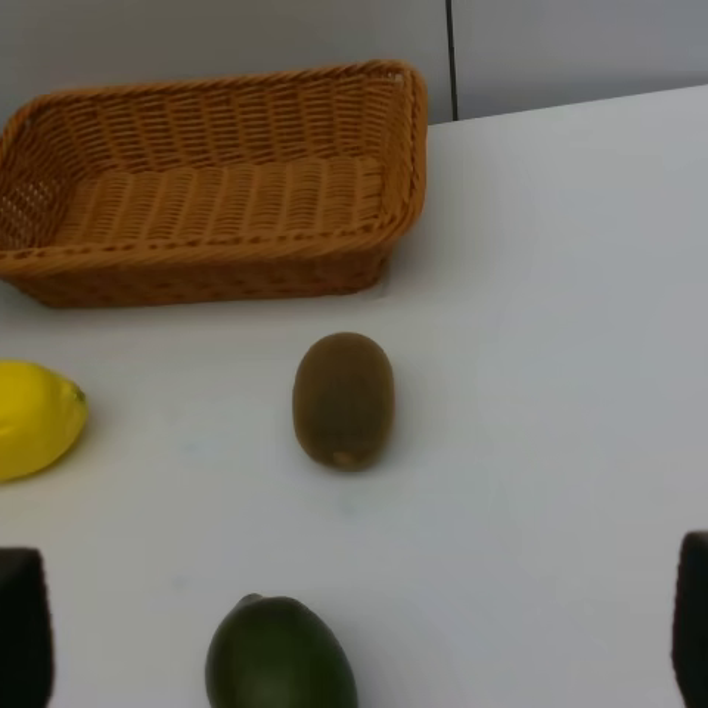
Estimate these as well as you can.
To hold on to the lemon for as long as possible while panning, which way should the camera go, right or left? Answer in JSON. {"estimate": "left"}
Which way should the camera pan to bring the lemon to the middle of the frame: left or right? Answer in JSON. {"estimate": "left"}
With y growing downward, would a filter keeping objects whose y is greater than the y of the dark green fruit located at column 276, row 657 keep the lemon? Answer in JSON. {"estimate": "no"}
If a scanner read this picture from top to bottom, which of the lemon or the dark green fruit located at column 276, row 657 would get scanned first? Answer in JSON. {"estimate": "the lemon"}
